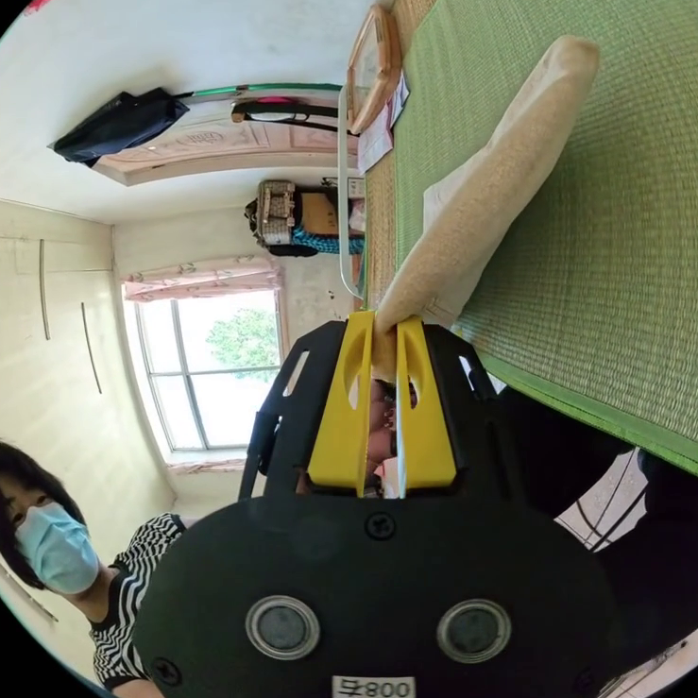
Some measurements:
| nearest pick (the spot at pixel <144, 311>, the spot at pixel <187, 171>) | The spot at pixel <187, 171>. |
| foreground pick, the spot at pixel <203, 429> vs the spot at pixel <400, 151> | The spot at pixel <400, 151>. |
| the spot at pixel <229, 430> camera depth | 3.36 m. |
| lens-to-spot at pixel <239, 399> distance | 3.25 m. |
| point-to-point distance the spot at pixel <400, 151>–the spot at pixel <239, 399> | 3.32 m. |
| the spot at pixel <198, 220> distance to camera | 2.40 m. |
